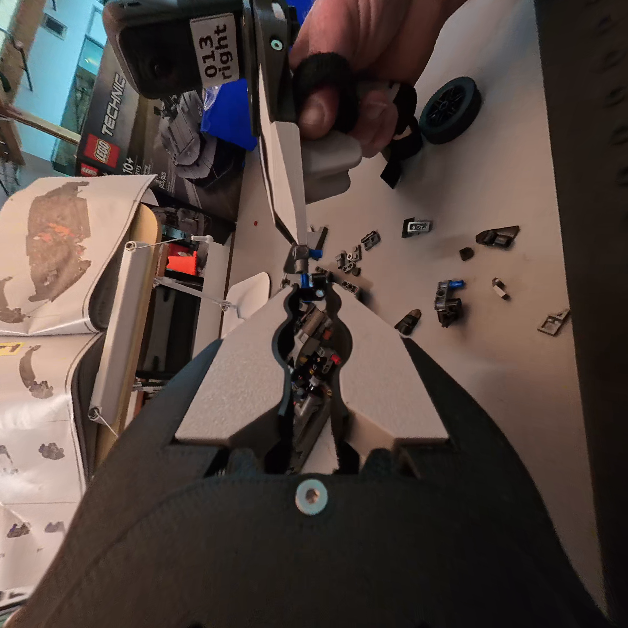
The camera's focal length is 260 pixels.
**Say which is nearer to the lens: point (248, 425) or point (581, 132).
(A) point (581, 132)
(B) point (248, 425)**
B

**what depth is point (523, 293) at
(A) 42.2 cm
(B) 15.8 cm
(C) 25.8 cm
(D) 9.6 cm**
B

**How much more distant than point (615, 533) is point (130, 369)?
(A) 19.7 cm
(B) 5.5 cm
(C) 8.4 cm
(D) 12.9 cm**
A

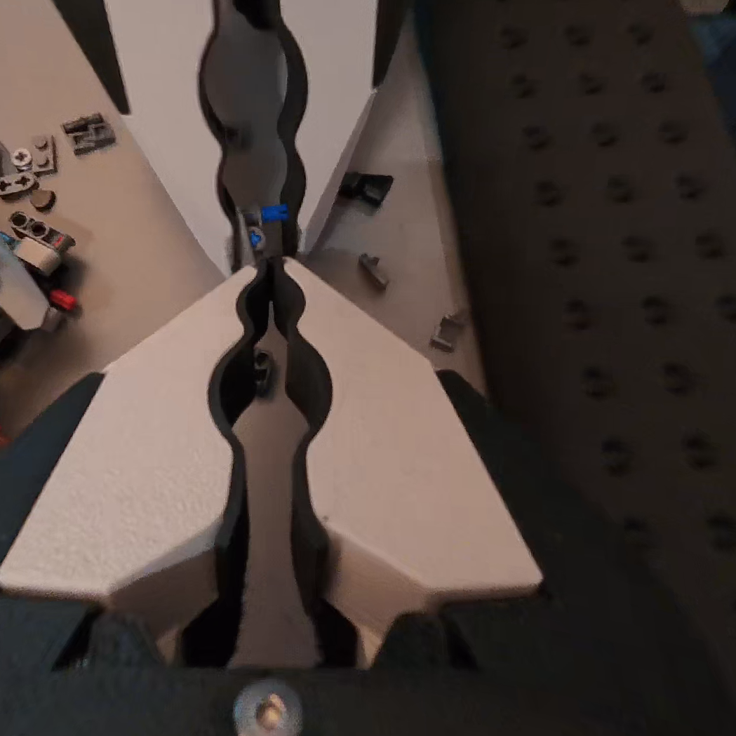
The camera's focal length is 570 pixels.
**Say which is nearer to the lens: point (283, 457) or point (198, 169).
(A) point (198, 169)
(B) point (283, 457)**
A

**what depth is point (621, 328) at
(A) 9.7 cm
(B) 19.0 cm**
B

